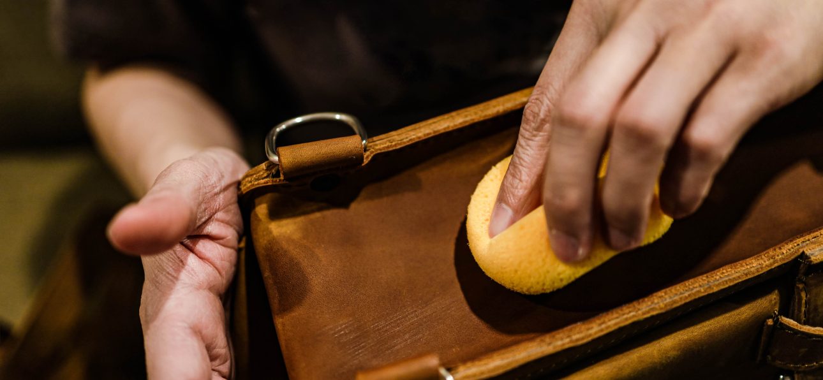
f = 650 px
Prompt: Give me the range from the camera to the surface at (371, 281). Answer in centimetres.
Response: 27.1

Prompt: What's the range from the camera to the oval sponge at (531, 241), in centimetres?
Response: 25.6

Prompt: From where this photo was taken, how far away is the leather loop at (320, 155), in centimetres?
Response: 27.3

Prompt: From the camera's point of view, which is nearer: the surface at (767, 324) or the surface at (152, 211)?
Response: surface at (152, 211)

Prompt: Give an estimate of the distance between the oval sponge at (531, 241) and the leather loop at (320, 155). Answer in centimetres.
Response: 9.4

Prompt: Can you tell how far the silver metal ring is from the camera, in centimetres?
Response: 29.3

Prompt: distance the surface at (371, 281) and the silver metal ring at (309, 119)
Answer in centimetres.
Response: 7.8

